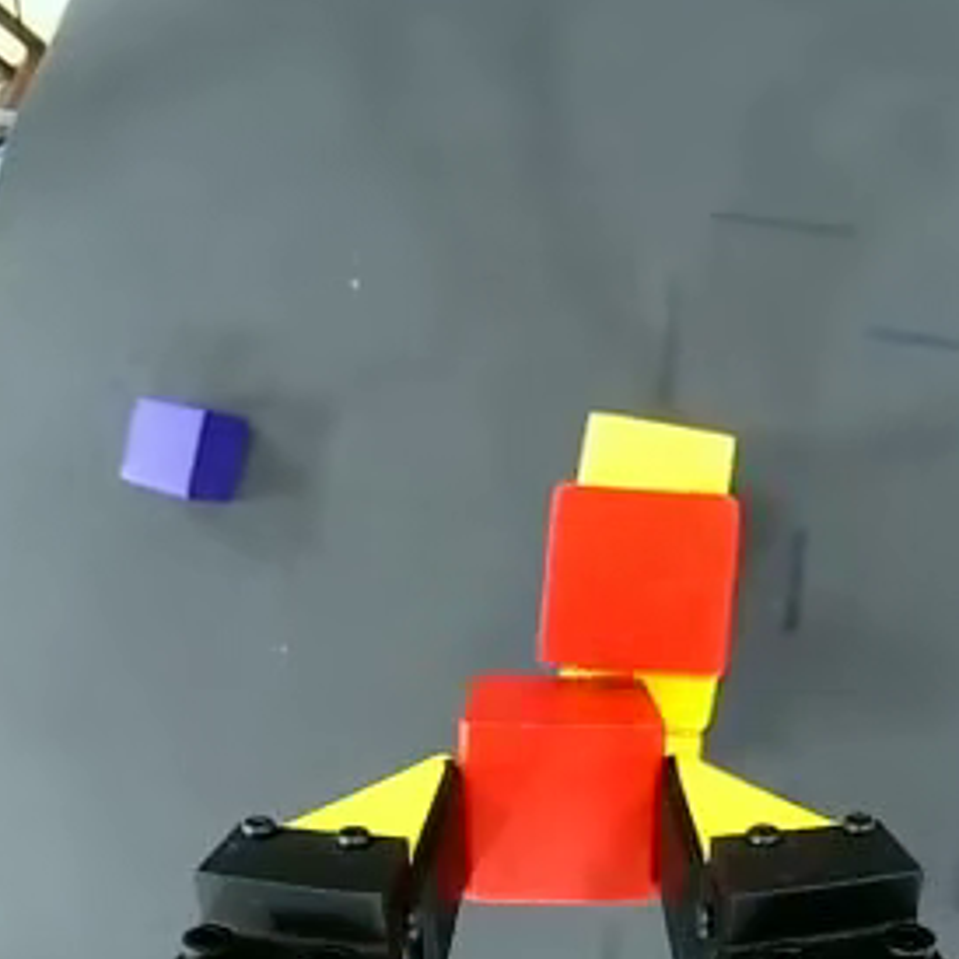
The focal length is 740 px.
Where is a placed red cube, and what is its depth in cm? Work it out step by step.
Position in the image: (638, 593)
Opposite edges: (547, 574), (732, 588)
Span in the image = sqrt((732 - 547)^2 + (588 - 574)^2) = 186 px
Real span ≈ 3.0 cm
Depth = focal length * real span / span in the image = 740 * 3.0 / 186 = 11.9 cm
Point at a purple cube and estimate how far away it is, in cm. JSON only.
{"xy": [187, 449], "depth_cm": 21.1}
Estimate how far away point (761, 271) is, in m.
0.237
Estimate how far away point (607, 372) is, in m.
0.238
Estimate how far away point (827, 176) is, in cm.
23.8
